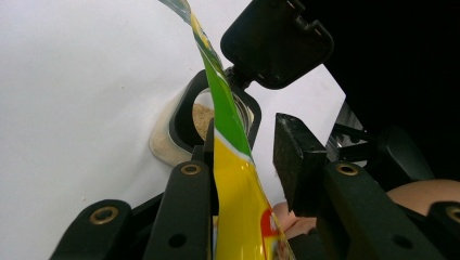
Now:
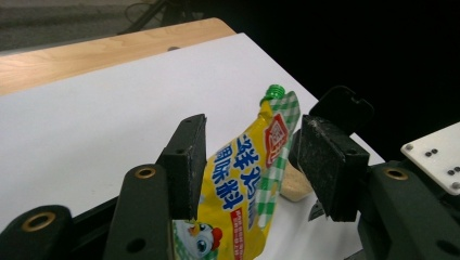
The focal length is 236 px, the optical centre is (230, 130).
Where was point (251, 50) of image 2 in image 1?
out of view
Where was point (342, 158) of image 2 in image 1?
on the gripper
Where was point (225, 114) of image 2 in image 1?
[89, 29]
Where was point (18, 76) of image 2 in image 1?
out of view
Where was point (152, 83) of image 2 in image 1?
out of view
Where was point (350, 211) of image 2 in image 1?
on the gripper
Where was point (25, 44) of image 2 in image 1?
out of view
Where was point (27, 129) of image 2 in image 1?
out of view
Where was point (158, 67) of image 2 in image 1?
out of view
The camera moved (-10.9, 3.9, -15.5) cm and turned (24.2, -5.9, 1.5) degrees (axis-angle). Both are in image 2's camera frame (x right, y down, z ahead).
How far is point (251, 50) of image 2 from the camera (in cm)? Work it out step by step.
Same point in image 1: out of view, so can't triangulate
Depth ≈ 61.0 cm
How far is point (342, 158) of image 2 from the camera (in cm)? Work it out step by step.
Same point in image 1: it moves with the camera, so can't triangulate
Depth ≈ 7.4 cm
